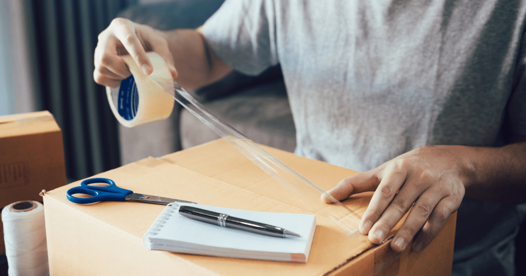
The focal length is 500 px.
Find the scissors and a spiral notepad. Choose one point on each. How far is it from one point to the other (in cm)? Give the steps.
Scissors: pixel (113, 194), depth ≈ 58.0 cm
Spiral notepad: pixel (231, 238), depth ≈ 48.4 cm
Offset in the image plane ≈ 14.7 cm
Depth offset = 58.0 - 48.4 = 9.6 cm
Distance = sqrt(offset in the image plane^2 + depth offset^2) = sqrt(14.7^2 + 9.6^2) = 17.6 cm
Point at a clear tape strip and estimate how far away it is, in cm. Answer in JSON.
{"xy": [266, 161], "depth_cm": 62.8}
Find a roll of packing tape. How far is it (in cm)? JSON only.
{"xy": [142, 94], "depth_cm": 72.2}
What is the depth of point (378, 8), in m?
0.879
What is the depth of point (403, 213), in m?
0.543
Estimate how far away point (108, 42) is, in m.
0.760
